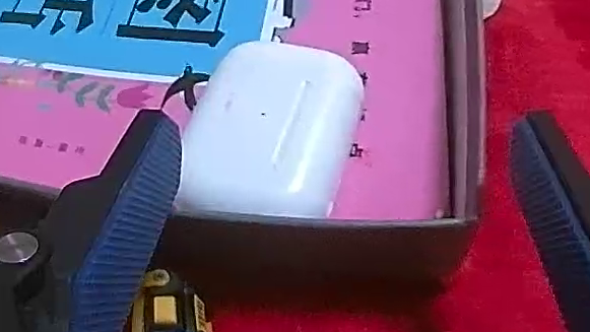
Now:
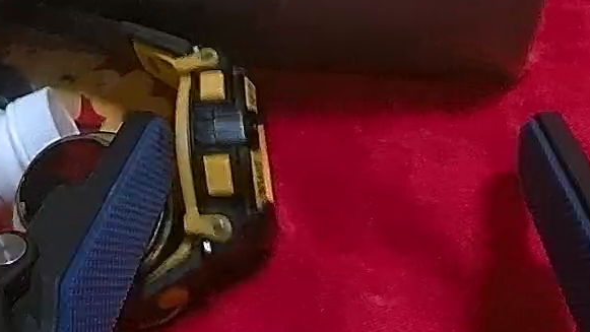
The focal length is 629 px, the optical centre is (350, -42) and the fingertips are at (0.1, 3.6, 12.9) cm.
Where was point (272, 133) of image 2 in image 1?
out of view
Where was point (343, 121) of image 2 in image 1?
[287, 321]
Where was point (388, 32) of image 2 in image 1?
[327, 257]
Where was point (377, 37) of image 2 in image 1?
[317, 259]
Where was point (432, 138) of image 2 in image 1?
out of view
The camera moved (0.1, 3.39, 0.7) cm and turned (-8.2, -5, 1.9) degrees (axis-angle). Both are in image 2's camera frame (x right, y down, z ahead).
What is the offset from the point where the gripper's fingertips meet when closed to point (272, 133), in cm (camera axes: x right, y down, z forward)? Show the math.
Same point in image 1: out of view, so can't triangulate
Depth by eye ≈ 14.5 cm
Right of the camera ≈ -1.9 cm
Down from the camera ≈ 4.2 cm
From the fingertips = (right, down, depth) − fingertips = (-1.9, 4.2, 14.5) − (0.1, 3.6, 12.9) = (-2.0, 0.6, 1.6) cm
If I closed now, would that point be between the fingertips? maybe
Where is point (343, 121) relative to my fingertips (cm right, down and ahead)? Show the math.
Same point in image 1: (287, 321)
Lens distortion: too large to triangulate
Depth by eye ≈ 14.5 cm
Right of the camera = (x − centre x) × depth / focal length = (343 − 350) × 14.5 / 629 = -0.2 cm
Down from the camera = (y − centre y) × depth / focal length = (121 − (-42)) × 14.5 / 629 = 3.8 cm
From the fingertips = (right, down, depth) − fingertips = (-0.2, 3.8, 14.5) − (0.1, 3.6, 12.9) = (-0.3, 0.2, 1.6) cm
If I closed now, would that point be between the fingertips? maybe
